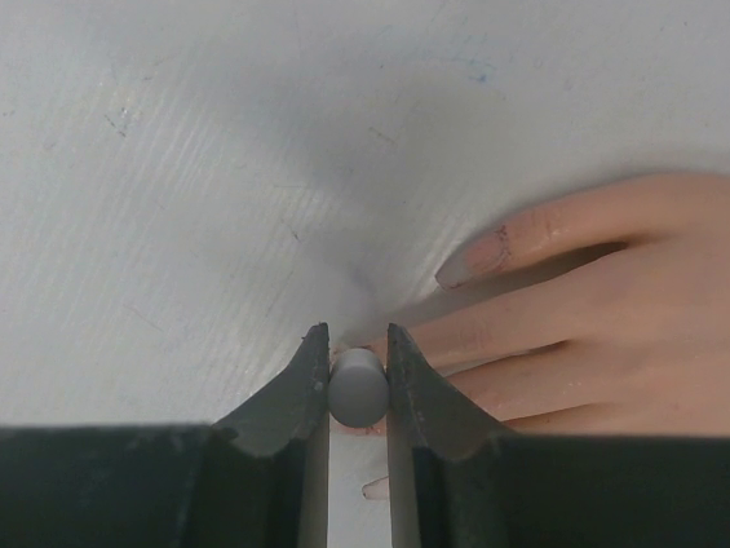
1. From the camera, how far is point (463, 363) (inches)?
about 6.1in
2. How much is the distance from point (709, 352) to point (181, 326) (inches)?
about 6.4in
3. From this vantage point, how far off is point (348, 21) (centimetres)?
about 15.9cm
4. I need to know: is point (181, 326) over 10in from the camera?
no
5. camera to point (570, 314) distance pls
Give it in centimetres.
about 14.2cm
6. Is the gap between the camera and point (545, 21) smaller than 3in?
no
